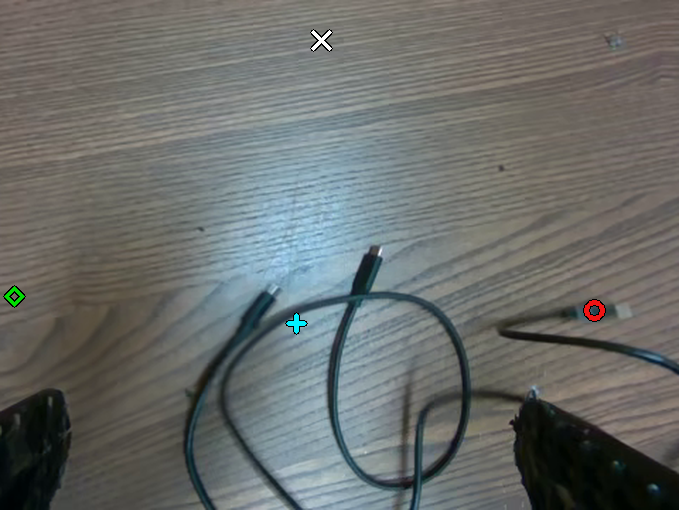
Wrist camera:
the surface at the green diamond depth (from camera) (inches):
9.7
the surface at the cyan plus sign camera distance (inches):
11.2
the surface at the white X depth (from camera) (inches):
11.9
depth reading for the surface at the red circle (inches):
13.3
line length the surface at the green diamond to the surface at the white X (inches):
9.7
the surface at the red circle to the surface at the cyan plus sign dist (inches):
8.4
